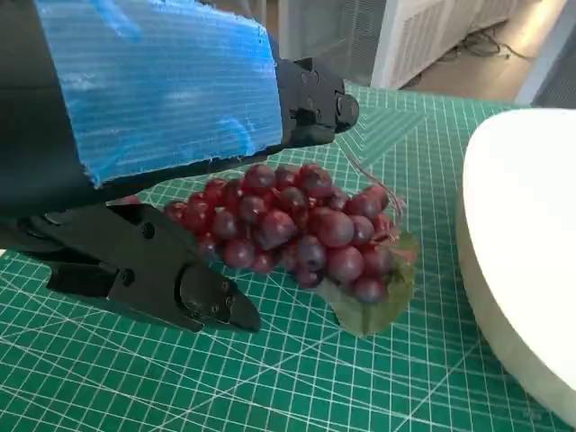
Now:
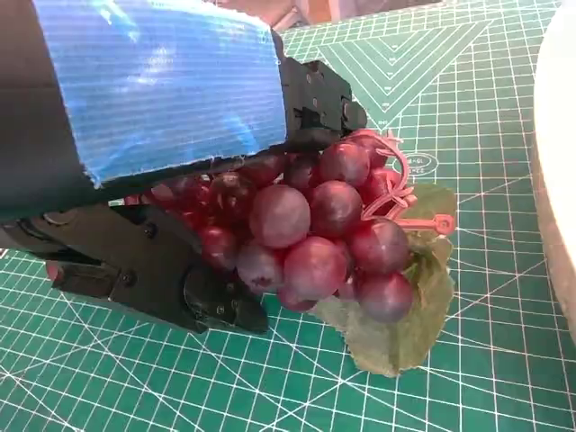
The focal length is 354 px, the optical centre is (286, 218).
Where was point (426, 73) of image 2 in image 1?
[387, 141]
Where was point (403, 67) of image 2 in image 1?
[372, 133]
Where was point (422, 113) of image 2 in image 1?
[385, 169]
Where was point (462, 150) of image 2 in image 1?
[410, 198]
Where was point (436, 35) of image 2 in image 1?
[393, 114]
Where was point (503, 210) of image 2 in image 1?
[433, 237]
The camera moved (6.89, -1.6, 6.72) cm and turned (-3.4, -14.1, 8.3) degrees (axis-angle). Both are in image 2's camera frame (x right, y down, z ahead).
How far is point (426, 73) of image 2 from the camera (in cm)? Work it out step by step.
In image 1: (387, 141)
Lens distortion: small
Corrected for the turn = (387, 141) rotated by (3.4, 14.1, -8.3) degrees = (477, 87)
Parallax in x = 477 - 426 = 51 px
Pixels from centre = 477 - 286 = 191 px
Depth = (focal length * move right - pixels from centre * move ahead) / parallax = (354 * 6.89 - 191 * 6.72) / 51 = (2439.06 - 1283.52) / 51 = 1155.54 / 51 = 22.7 cm
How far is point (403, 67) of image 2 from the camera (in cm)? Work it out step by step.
In image 1: (372, 133)
Lens distortion: small
Corrected for the turn = (372, 133) rotated by (3.4, 14.1, -8.3) degrees = (458, 82)
Parallax in x = 458 - 403 = 55 px
Pixels from centre = 458 - 286 = 172 px
Depth = (focal length * move right - pixels from centre * move ahead) / parallax = (354 * 6.89 - 172 * 6.72) / 55 = (2439.06 - 1155.84) / 55 = 1283.22 / 55 = 23.3 cm
